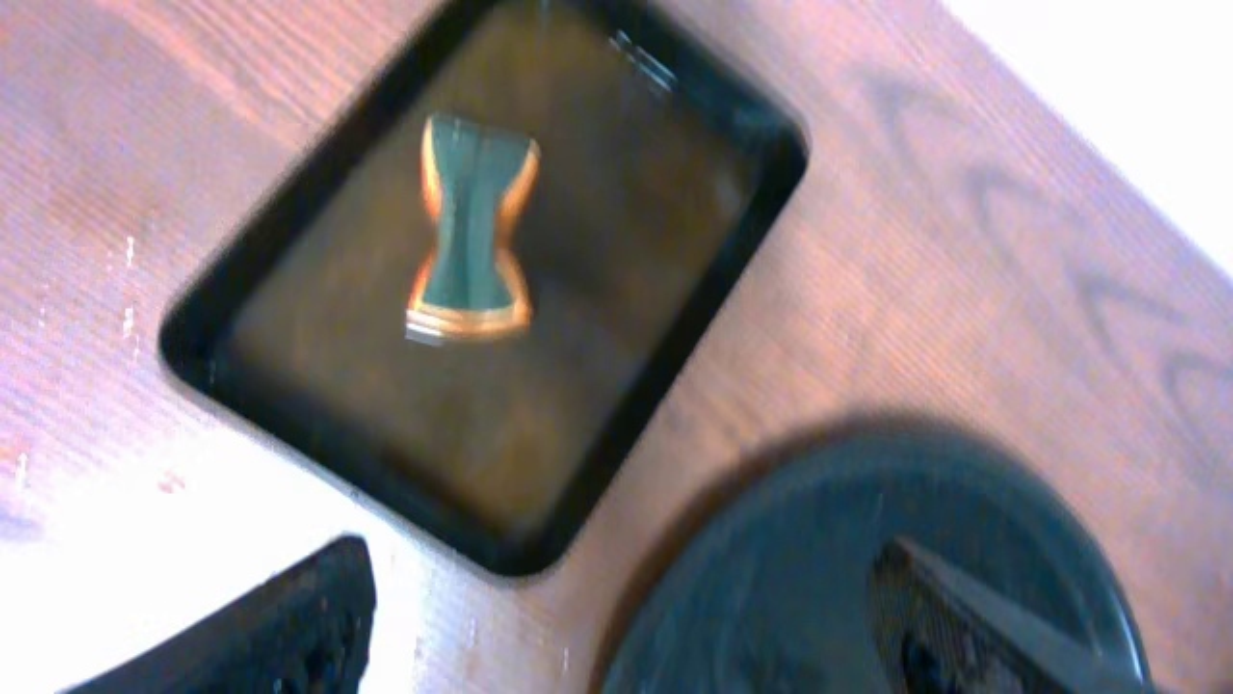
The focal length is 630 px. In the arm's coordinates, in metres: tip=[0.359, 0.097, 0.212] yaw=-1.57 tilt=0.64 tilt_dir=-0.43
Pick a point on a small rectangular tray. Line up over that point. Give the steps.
Small rectangular tray: at (476, 432)
Where the gripper would land: (485, 467)
Error right in the image ≈ -0.005 m
Error up in the image ≈ 0.017 m
Image right, in the arm's axes = (cos(yaw), sin(yaw)) = (cos(-1.57), sin(-1.57)) = (0.001, -1.000)
Image up, in the arm's axes = (-sin(yaw), cos(yaw)) = (1.000, 0.001)
Move = error right * image right + error up * image up = -0.005 * (0.001, -1.000) + 0.017 * (1.000, 0.001) = (0.017, 0.005) m
Target = tip + move = (0.359, 0.097) + (0.017, 0.005) = (0.376, 0.102) m
Distance to move = sqrt(0.017^2 + 0.005^2) = 0.018 m
Lined up to begin with (within 0.02 m)? 0.018 < 0.02, so yes
